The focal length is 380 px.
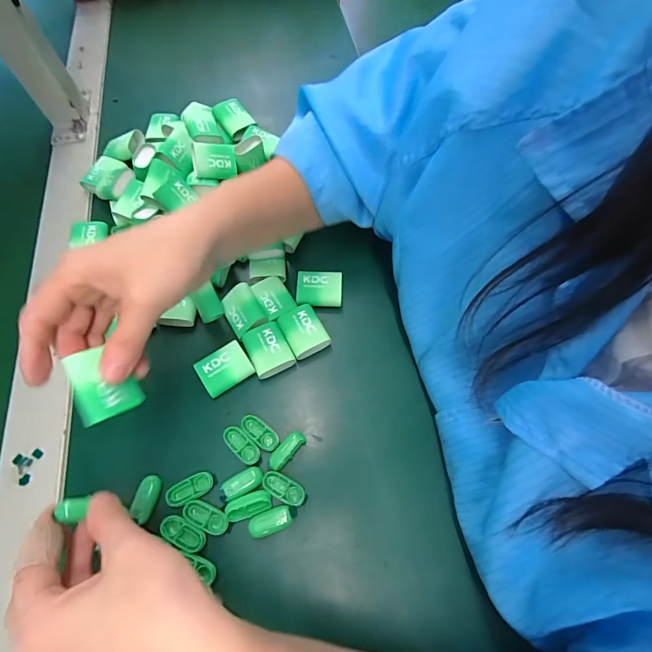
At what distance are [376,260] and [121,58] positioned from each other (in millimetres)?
520

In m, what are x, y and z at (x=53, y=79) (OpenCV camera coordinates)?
(-0.298, -0.269, 0.412)

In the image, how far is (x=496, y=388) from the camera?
26.7 cm

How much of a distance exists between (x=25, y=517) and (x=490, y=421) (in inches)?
13.58

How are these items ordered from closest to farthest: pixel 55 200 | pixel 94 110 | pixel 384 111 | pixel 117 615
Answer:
pixel 117 615
pixel 384 111
pixel 55 200
pixel 94 110

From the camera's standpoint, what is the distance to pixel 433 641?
0.798 ft

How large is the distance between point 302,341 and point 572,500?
213mm

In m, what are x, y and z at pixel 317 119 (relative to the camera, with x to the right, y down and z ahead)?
(-0.007, -0.165, 0.303)

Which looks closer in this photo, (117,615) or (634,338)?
(117,615)

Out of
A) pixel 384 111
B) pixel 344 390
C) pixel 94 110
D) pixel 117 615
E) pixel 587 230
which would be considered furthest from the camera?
pixel 94 110

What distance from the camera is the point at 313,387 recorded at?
347 millimetres

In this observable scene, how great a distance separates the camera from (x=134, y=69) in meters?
0.556

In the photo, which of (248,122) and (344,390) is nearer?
(344,390)

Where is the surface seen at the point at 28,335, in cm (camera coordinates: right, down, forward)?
(-17.0, 0.5, 21.6)

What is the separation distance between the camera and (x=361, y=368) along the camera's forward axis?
35.3 cm

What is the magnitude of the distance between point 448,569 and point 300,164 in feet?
1.061

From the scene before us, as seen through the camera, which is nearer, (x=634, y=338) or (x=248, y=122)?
(x=634, y=338)

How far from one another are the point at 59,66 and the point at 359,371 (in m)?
0.480

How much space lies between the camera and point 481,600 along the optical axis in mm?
259

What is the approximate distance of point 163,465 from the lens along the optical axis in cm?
29.7

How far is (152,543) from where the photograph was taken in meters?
0.194

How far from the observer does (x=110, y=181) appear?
15.19 inches

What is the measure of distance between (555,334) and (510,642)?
0.196 meters
